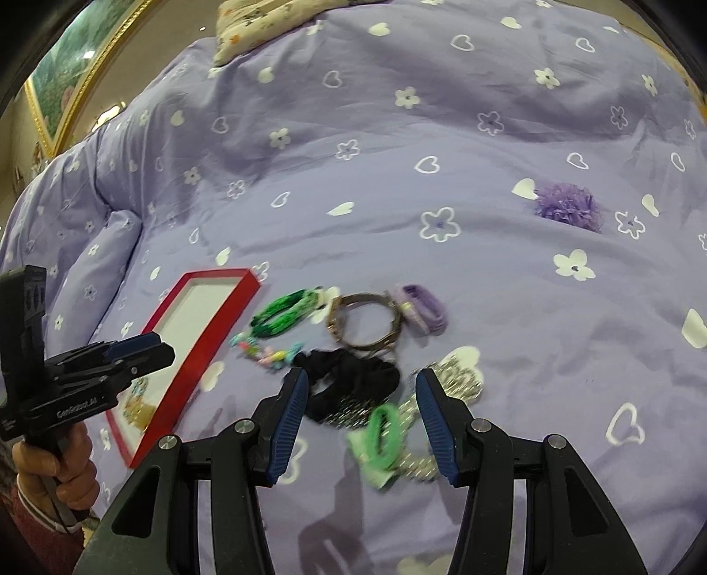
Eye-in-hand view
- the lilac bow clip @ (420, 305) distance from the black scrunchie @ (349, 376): 7.8 centimetres
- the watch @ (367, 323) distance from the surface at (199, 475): 18.5 centimetres
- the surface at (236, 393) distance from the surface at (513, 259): 28.5 centimetres
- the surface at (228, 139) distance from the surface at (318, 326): 46.0 centimetres
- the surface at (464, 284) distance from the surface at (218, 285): 35.0 centimetres
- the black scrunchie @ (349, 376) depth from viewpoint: 16.8 centimetres
